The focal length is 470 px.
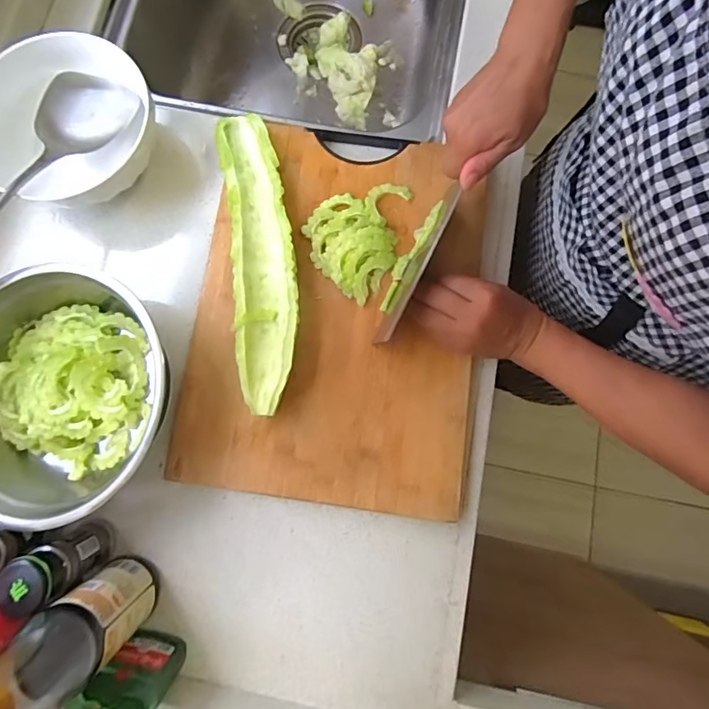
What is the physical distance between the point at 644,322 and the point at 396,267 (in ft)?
0.73

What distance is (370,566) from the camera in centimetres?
48.0

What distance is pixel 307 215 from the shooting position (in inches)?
19.07

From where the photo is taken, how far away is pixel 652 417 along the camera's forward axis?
0.38 meters

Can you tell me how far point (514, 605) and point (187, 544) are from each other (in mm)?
552

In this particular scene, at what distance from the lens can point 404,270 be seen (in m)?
0.47

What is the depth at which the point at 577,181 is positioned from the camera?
41.5 cm

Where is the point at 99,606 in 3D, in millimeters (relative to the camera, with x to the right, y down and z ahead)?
(-192, 184, 378)

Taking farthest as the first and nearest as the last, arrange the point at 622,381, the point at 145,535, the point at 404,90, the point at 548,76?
1. the point at 404,90
2. the point at 145,535
3. the point at 622,381
4. the point at 548,76

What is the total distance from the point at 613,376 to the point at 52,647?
462 mm

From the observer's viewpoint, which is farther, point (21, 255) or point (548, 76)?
point (21, 255)

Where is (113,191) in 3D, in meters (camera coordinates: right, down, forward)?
(-0.242, -0.166, 0.451)

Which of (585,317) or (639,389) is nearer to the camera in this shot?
(639,389)

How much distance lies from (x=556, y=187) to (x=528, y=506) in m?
1.06

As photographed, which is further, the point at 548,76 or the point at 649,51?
the point at 548,76

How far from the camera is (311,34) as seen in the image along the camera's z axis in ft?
2.49

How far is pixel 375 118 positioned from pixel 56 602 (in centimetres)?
70.5

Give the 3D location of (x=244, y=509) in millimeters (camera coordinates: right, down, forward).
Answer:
(-109, 146, 484)

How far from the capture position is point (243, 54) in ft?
2.42

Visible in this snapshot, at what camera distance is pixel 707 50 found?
20.4 cm

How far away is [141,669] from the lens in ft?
1.38

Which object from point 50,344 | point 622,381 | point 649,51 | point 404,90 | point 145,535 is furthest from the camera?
point 404,90

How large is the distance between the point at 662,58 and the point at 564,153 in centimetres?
22.4
